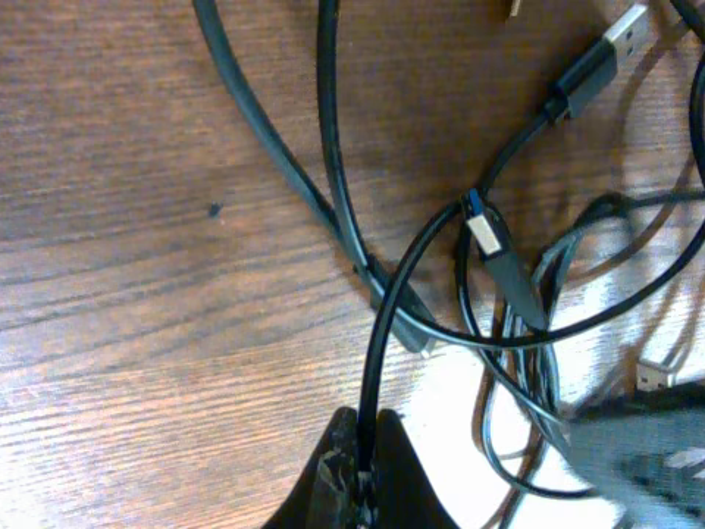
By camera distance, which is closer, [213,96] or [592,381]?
[213,96]

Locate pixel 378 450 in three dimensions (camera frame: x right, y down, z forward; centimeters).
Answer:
(0.4, 2.9, 7.4)

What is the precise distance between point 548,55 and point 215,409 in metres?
0.13

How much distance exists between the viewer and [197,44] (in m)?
0.11

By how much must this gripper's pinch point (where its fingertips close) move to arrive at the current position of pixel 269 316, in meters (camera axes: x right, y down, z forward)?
(-0.026, -0.020, 0.034)

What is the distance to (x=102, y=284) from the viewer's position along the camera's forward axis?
11.6 centimetres

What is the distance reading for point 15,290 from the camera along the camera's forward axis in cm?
11.1

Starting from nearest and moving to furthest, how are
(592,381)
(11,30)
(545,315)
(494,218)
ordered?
1. (11,30)
2. (494,218)
3. (545,315)
4. (592,381)

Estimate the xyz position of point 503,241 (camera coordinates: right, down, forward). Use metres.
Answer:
(0.039, -0.006, 0.123)

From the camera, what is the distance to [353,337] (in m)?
0.14

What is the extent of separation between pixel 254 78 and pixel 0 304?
7.7cm

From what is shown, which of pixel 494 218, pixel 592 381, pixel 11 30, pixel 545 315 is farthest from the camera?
pixel 592 381

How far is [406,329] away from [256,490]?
6.6 cm

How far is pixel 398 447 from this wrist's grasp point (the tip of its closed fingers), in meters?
0.02

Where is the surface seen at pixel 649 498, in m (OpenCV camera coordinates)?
(0.071, 0.056, 0.110)

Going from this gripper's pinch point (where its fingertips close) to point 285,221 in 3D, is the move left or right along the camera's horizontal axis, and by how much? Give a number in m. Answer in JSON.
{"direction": "left", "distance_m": 0.021}

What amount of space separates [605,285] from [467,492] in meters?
0.09

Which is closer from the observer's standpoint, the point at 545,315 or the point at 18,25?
the point at 18,25

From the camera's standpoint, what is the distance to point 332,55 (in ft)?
0.37

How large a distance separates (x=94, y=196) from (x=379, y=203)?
68 millimetres

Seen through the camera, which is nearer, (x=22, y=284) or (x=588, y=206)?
(x=22, y=284)

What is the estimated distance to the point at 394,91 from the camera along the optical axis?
0.12 metres

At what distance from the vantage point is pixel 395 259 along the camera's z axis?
134mm

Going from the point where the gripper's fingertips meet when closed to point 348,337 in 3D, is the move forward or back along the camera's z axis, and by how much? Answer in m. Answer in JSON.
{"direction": "forward", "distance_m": 0.042}

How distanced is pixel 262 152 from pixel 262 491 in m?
0.10

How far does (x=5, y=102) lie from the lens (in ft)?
0.33

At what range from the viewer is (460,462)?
0.535ft
